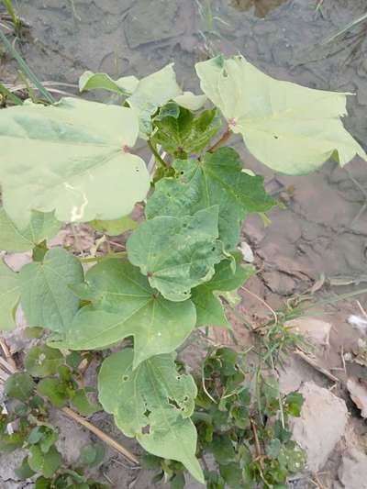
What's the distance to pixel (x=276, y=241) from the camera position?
894 mm
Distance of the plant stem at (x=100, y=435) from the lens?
691 mm
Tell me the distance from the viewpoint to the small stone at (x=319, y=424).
765 mm
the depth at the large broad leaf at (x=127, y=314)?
528 mm
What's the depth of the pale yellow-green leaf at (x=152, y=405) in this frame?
563 mm
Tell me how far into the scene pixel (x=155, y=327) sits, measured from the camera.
515 mm
